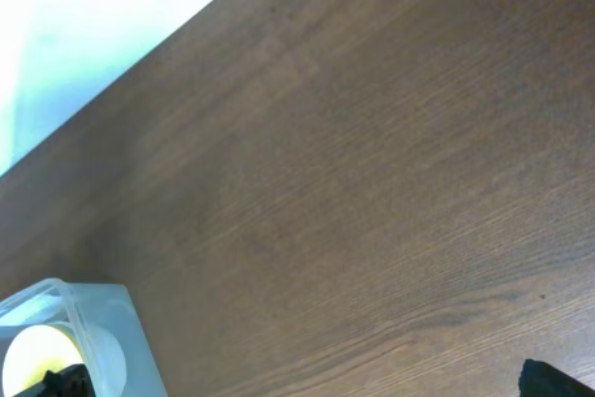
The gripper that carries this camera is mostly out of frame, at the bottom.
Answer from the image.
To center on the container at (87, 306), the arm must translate left.
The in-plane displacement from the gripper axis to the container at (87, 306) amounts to 210 mm left and 170 mm down.
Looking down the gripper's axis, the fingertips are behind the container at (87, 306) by 277 mm.
